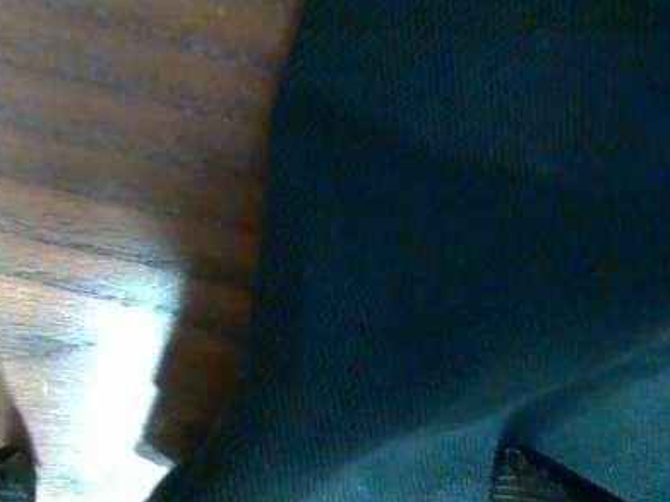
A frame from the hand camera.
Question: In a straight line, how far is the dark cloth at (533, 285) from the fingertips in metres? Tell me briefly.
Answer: roughly 0.054m

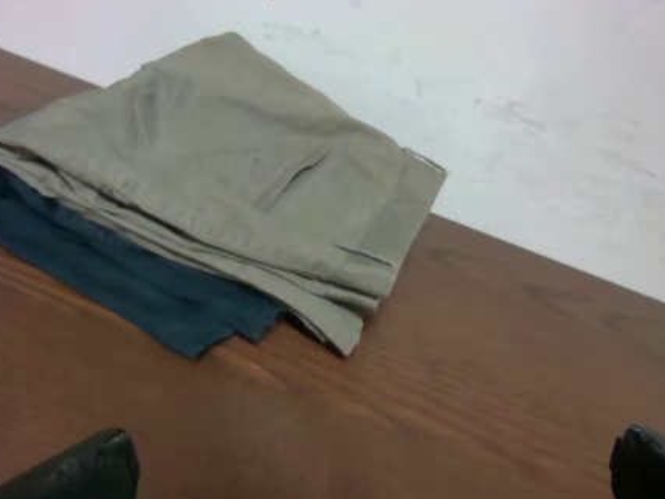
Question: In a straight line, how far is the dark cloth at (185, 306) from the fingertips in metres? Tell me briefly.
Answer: roughly 0.252m

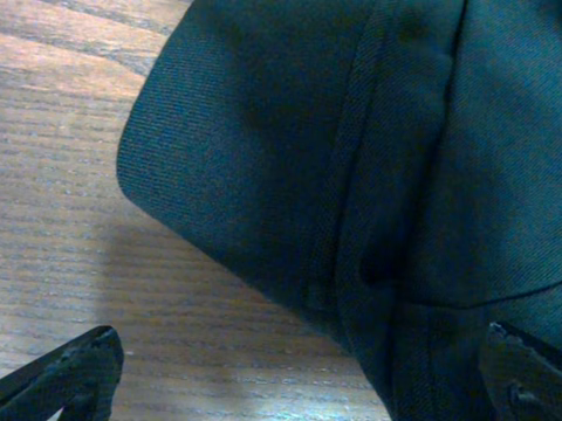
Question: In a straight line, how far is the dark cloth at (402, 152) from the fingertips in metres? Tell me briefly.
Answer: roughly 0.062m

